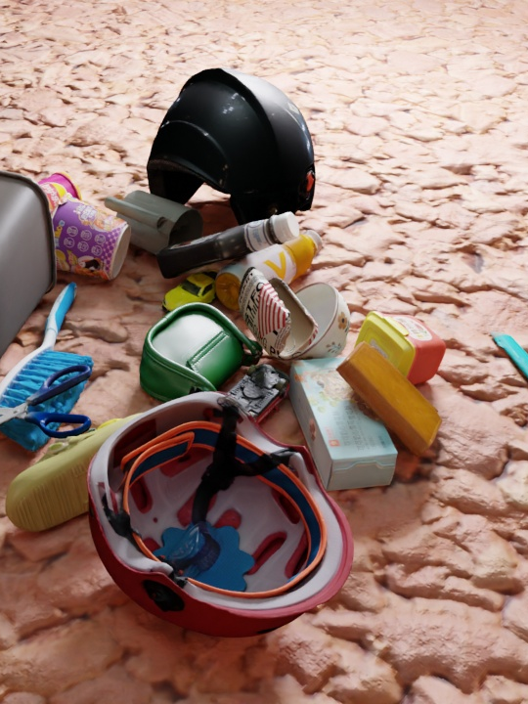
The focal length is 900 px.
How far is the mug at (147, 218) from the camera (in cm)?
128.5
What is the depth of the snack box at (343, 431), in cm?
101.2
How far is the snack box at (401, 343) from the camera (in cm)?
110.3
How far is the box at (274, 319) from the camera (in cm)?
110.3
